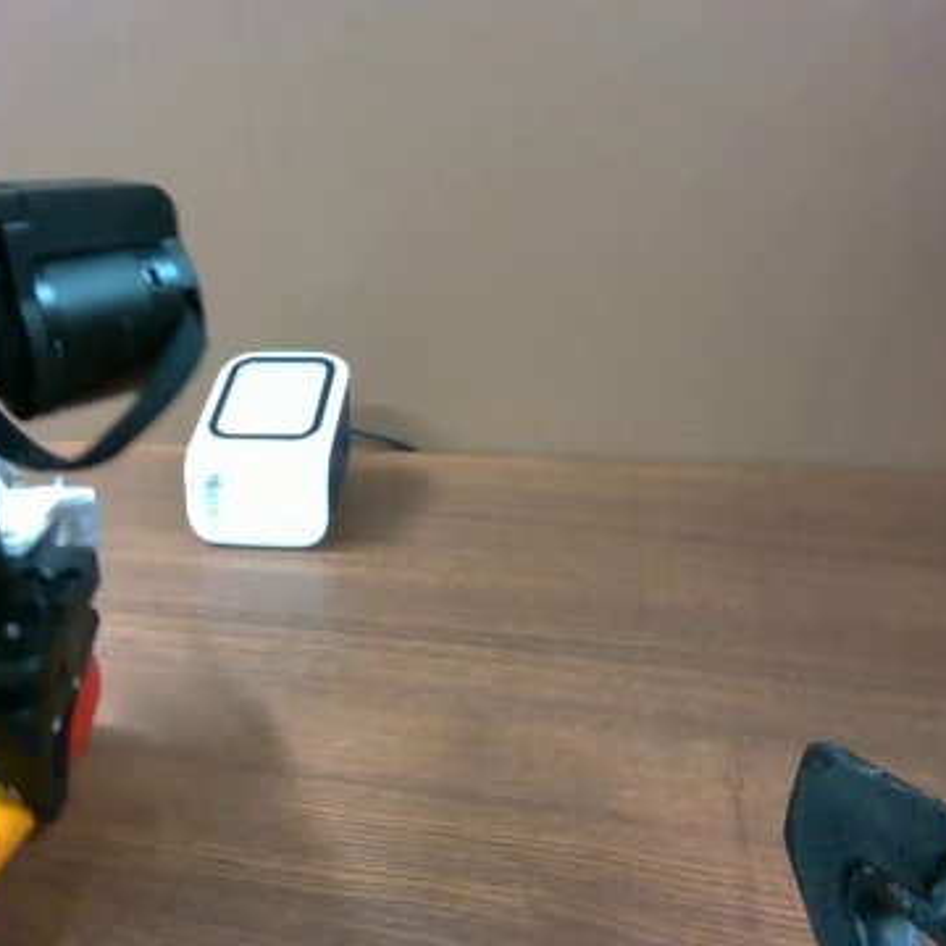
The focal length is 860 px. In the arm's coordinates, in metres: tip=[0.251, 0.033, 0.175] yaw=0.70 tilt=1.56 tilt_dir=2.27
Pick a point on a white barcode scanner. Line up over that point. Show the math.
White barcode scanner: at (271, 434)
Going straight down, the gripper lands: below the picture
Error right in the picture: about -0.072 m
Error up in the picture: about 0.411 m
Picture right, in the arm's axes = (cos(yaw), sin(yaw)) = (cos(0.70), sin(0.70)) = (0.765, 0.644)
Picture up, in the arm's axes = (-sin(yaw), cos(yaw)) = (-0.644, 0.765)
Move = error right * picture right + error up * picture up = -0.072 * (0.765, 0.644) + 0.411 * (-0.644, 0.765) = (-0.320, 0.268) m
Target = tip + move = (0.251, 0.033) + (-0.320, 0.268) = (-0.069, 0.301) m
Distance to move = sqrt((-0.320)^2 + 0.268^2) = 0.417 m
Lined up before the move (within 0.02 m)? 0.417 >= 0.02, so no
